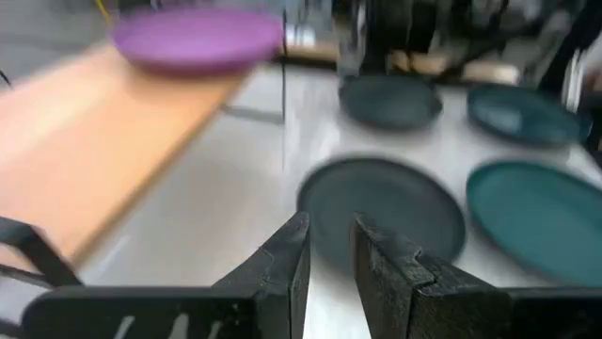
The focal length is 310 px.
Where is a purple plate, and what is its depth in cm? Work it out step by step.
Pixel: (189, 40)
Endpoints: (114, 40), (280, 40)
Size in pixels = 280 - 114 = 166 px
Real size ~ 17.4 cm
Distance = focal length * real size / size in pixels = 310 * 17.4 / 166 = 32.5 cm
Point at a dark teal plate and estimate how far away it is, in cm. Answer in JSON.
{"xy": [533, 205], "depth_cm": 38.9}
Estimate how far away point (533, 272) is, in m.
0.325
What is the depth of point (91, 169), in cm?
21.4
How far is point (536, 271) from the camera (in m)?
0.322
